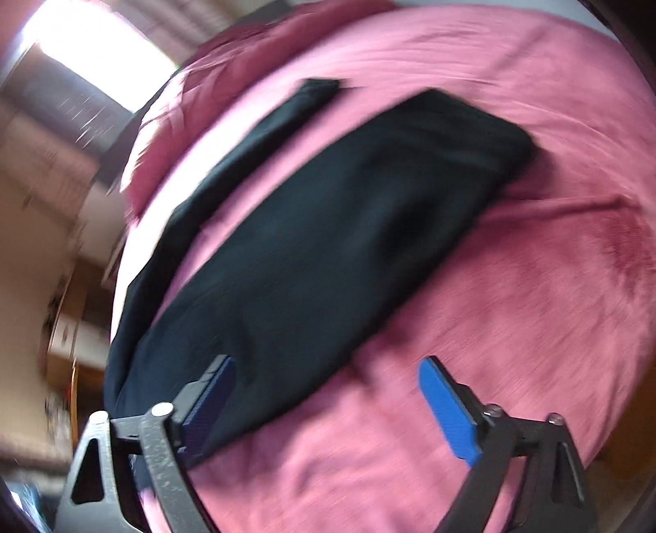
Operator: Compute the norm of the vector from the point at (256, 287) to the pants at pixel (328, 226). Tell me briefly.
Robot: I'd say 9.0 centimeters.
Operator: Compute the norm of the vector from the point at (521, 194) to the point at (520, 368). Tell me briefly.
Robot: I'd say 13.4 centimeters.
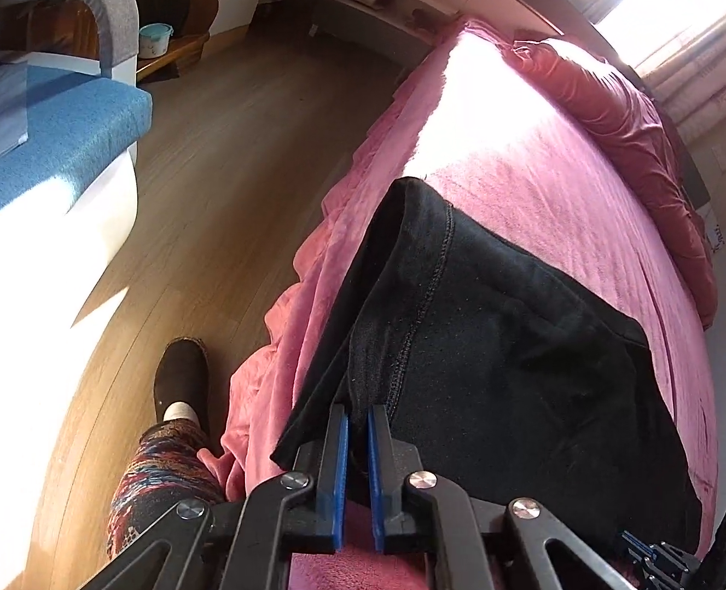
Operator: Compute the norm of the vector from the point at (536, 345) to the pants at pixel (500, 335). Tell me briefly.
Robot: I'd say 3.7 centimeters.
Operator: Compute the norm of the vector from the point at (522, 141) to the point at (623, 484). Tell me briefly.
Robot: I'd say 48.1 centimeters.
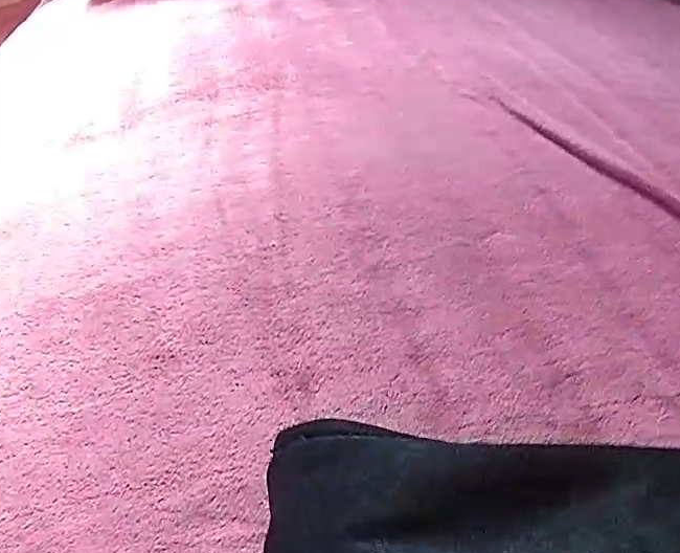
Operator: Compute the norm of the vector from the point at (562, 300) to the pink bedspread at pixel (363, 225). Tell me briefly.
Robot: I'd say 11.5 centimeters.
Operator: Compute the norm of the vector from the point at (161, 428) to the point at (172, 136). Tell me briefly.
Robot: I'd say 27.4 centimeters.
